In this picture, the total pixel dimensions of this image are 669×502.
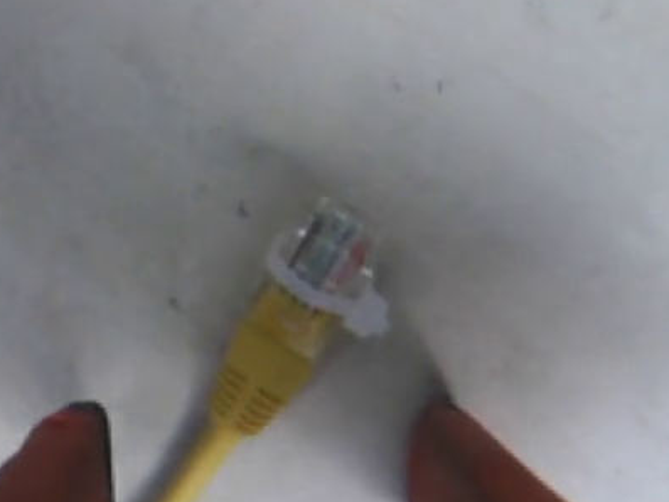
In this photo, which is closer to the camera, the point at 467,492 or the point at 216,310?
the point at 467,492

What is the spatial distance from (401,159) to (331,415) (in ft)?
0.130

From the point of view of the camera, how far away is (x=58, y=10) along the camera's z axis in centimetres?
11.4

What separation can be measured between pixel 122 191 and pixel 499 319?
0.186 ft

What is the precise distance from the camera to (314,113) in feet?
0.370

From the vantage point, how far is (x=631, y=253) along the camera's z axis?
112 millimetres

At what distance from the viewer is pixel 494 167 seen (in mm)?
112

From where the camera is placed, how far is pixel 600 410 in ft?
0.389

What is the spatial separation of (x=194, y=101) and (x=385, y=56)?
0.027 meters

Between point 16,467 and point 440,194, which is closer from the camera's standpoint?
point 16,467

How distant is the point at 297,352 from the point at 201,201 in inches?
1.02

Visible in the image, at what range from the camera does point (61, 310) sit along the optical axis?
0.126 meters

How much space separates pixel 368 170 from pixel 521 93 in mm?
22

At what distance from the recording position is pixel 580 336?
0.116m

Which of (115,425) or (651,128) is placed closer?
(651,128)

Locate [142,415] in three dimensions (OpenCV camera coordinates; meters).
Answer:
(-0.030, 0.026, 0.128)

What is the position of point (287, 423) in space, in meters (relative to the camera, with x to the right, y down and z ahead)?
(-0.007, 0.026, 0.125)

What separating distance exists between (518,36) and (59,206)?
0.069m

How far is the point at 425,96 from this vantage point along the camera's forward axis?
0.110 meters

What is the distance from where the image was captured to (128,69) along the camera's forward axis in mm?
114

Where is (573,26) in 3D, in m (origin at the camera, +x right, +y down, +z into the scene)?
(0.029, -0.028, 0.106)
